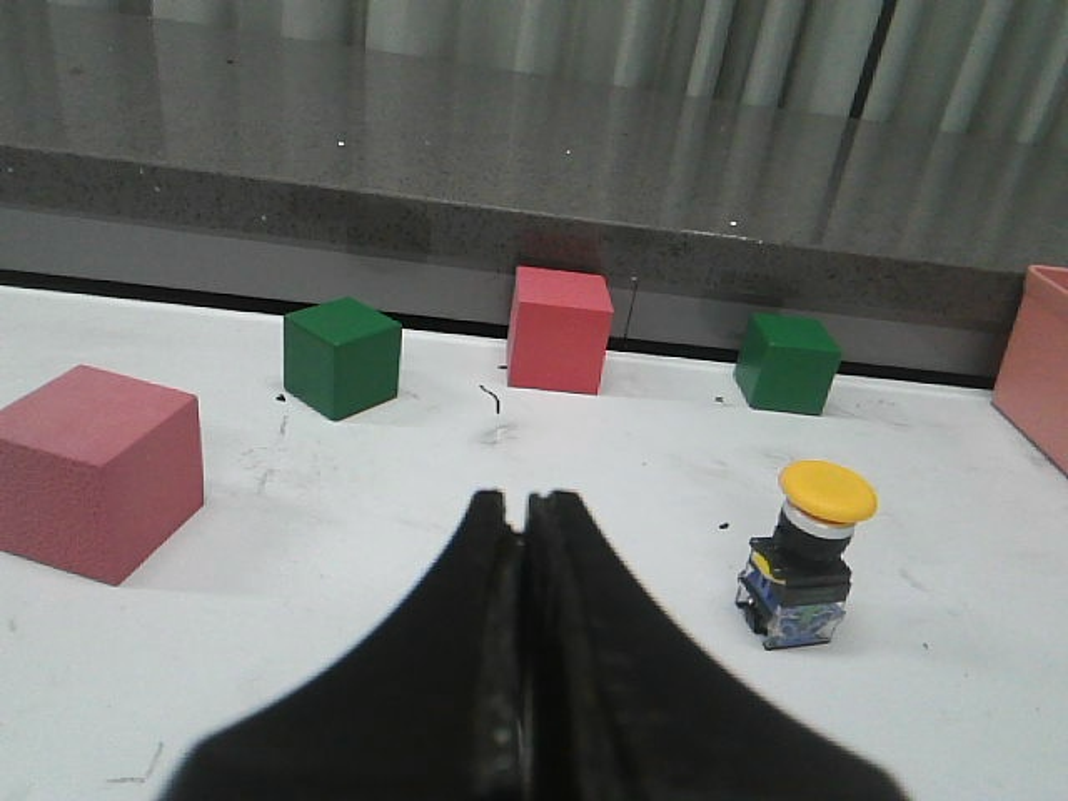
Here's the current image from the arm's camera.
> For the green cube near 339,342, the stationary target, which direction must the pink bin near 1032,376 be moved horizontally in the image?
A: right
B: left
B
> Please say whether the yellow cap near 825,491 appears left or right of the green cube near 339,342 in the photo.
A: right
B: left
A
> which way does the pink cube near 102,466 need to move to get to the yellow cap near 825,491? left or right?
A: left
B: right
B
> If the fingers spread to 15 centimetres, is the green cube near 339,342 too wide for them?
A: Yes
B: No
B
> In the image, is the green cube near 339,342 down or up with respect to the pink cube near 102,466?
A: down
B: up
B
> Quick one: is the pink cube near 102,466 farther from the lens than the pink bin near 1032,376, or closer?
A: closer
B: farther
A
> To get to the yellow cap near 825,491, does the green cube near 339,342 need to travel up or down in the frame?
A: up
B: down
B
